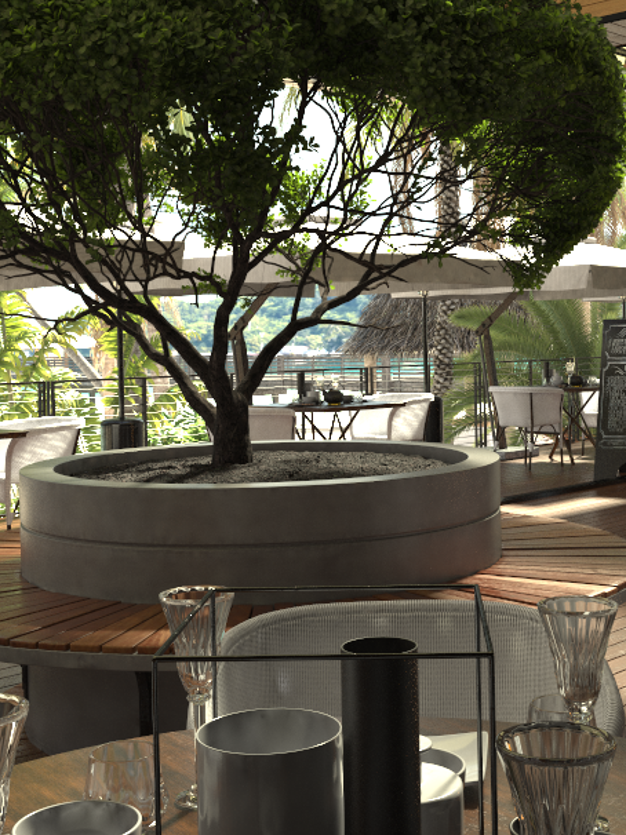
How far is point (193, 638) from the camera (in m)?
1.301
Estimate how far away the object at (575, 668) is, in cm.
124.9
